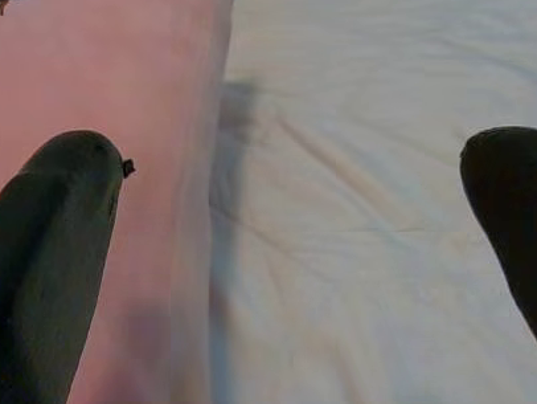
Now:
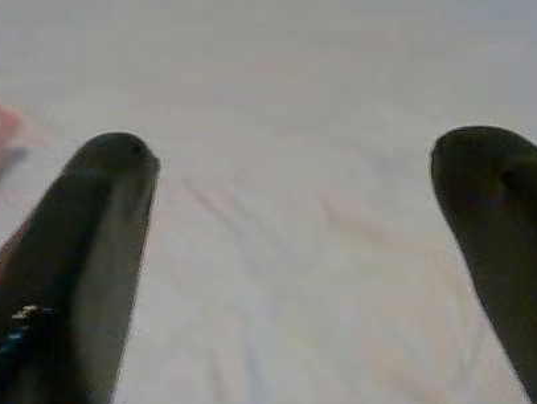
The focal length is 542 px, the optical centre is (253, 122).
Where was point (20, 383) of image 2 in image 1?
on the gripper
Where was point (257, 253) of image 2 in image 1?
[449, 232]
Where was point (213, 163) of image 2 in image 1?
[359, 82]
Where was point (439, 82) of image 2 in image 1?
out of view
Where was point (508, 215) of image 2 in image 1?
on the gripper
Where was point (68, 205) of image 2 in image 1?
on the gripper
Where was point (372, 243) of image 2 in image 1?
out of view
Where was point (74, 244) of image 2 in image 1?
on the gripper
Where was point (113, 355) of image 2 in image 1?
on the gripper
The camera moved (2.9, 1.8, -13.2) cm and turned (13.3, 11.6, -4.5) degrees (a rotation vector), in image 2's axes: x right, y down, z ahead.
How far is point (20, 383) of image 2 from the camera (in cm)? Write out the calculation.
In image 1: it moves with the camera, so can't triangulate
Estimated depth ~ 5.8 cm
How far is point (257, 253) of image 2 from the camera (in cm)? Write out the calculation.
In image 1: (449, 232)
Lens distortion: small
With the camera's turn undone = (449, 232) rotated by (-13.3, -11.6, 4.5) degrees = (328, 374)
Shift in y = 374 - 253 = 121 px
Pixels from centre = 374 - 122 = 252 px
Depth = (focal length * move down - pixels from centre * move ahead) / shift = (542 * 1.8 - 252 * (-13.2)) / 121 = (975.6 - (-3326.4)) / 121 = 4302 / 121 = 35.6 cm
